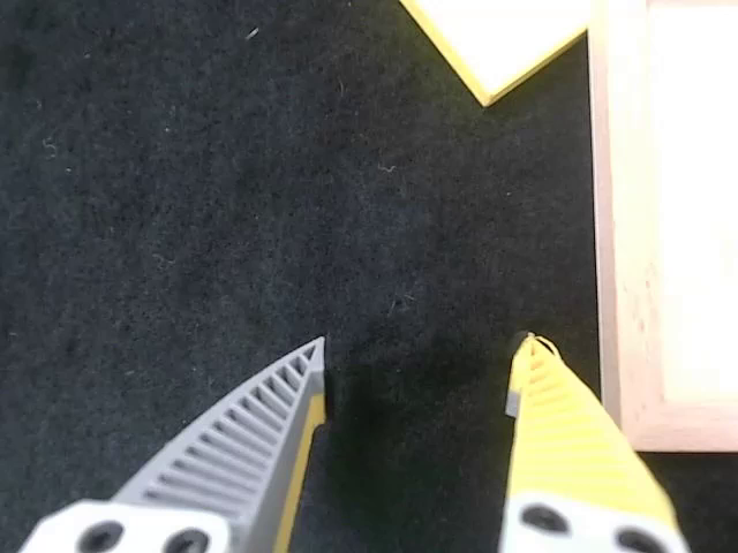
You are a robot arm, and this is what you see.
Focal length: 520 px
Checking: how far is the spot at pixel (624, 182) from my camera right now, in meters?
About 0.125 m from the camera.
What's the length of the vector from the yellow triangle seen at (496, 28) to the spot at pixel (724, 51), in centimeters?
Looks like 5.8 cm.
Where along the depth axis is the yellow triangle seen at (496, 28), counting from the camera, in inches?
Depth: 5.1 in.
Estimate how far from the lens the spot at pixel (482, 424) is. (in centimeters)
That's 13.1 cm.
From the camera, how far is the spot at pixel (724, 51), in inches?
It's about 5.1 in away.
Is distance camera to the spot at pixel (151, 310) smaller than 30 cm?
Yes
